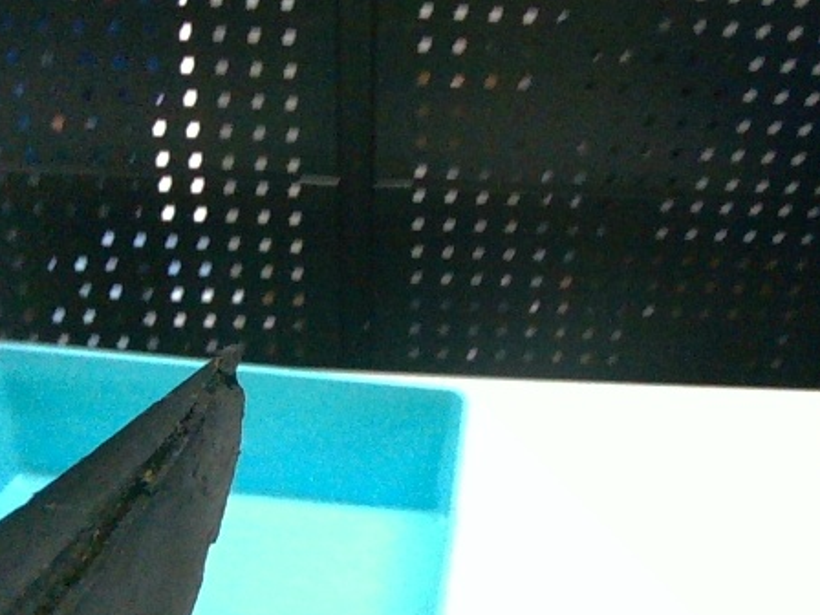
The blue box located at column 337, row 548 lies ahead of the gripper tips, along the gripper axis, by 20.3 cm.
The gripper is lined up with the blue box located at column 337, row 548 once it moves 9.7 cm to the left and 32.3 cm down.
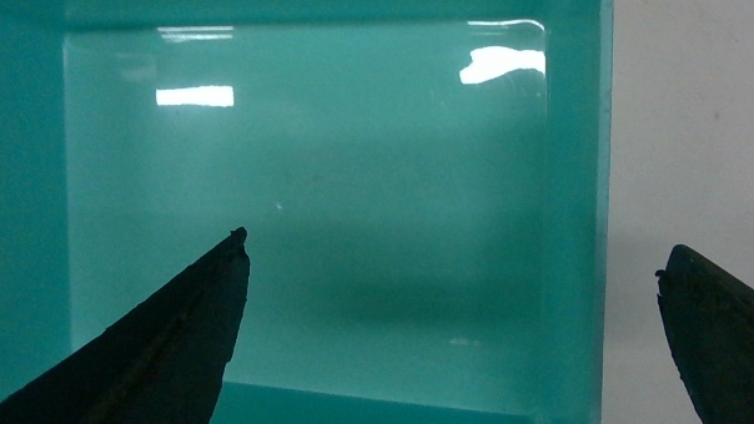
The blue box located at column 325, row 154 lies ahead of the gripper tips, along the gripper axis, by 16.3 cm.
